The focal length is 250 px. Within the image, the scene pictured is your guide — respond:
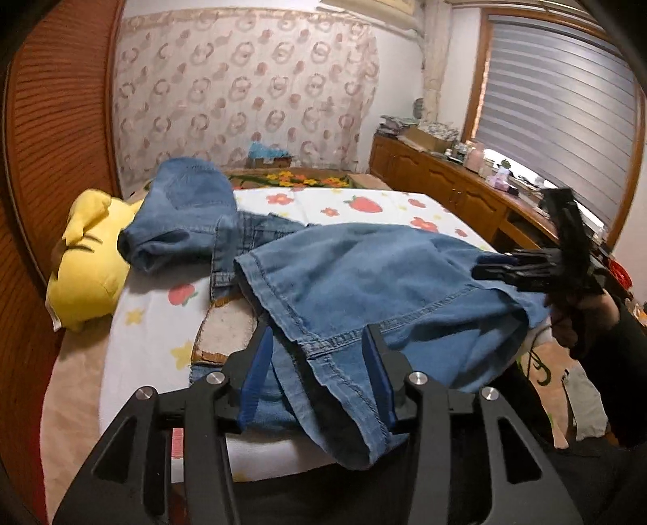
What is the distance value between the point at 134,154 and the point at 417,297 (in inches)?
88.93

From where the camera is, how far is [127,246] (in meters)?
0.233

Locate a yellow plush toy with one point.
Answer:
(85, 263)

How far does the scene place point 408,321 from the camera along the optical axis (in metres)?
0.219

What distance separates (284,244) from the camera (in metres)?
0.242

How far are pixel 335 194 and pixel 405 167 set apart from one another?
5.380 ft

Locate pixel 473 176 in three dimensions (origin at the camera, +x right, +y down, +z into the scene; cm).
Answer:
(104.7, -64.9, 135.6)

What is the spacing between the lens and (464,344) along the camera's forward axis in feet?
0.653

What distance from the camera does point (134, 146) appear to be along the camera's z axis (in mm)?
1452

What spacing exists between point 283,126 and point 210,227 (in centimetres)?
195.2

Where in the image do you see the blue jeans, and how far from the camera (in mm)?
(364,275), 257 mm

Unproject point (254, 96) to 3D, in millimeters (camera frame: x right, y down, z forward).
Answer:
(-492, -1398, 1592)

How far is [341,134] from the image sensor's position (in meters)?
2.006

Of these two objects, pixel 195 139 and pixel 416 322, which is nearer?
pixel 416 322

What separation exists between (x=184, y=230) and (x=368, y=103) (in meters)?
2.281

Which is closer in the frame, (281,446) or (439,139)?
(281,446)

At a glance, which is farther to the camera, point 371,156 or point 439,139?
point 371,156

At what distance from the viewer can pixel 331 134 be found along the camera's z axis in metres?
1.984

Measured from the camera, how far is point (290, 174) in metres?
1.398
